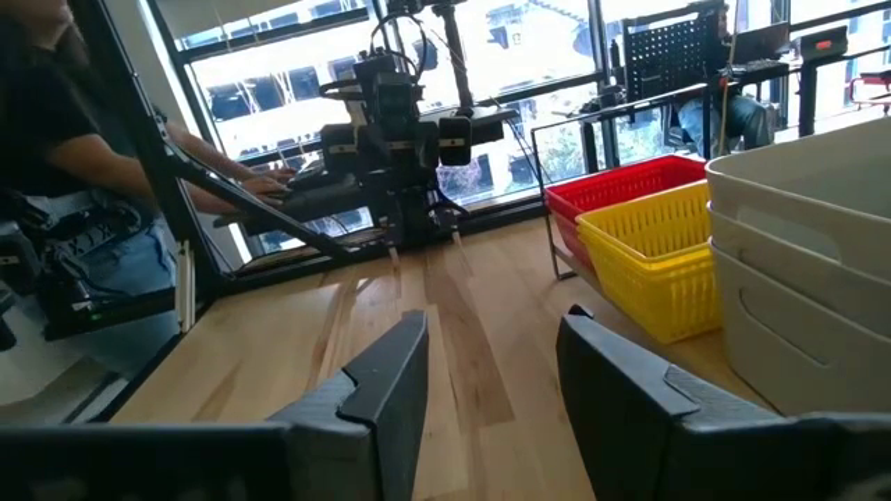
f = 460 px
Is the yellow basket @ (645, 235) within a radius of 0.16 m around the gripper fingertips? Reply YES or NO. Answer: NO.
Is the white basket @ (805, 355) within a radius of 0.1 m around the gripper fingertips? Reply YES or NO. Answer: NO.
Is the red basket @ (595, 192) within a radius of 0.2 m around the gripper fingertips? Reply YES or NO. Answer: NO.
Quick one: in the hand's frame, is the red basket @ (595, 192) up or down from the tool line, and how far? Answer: Down 0.058 m.
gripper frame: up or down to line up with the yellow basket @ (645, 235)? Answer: Down.
